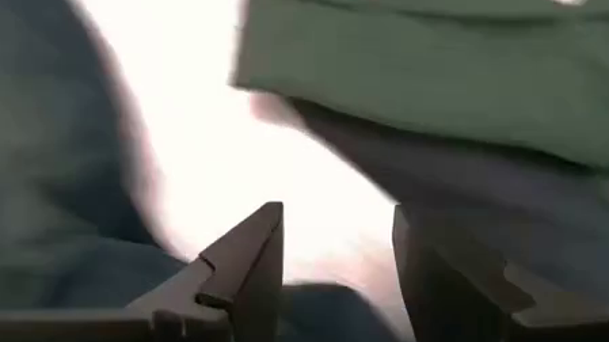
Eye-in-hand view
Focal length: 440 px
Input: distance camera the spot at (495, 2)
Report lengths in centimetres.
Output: 22.6 centimetres.
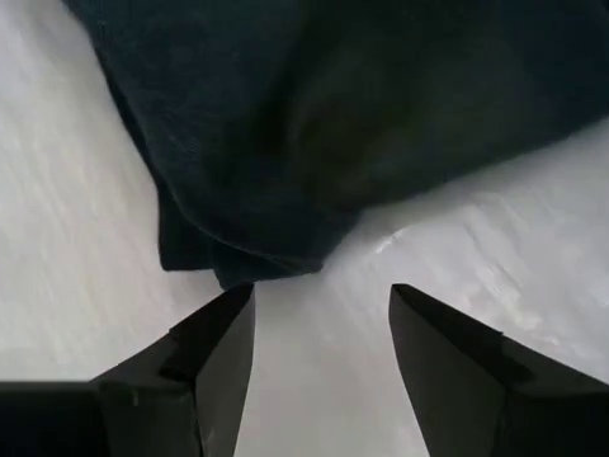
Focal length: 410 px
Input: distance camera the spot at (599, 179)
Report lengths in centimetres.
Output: 18.1 centimetres.
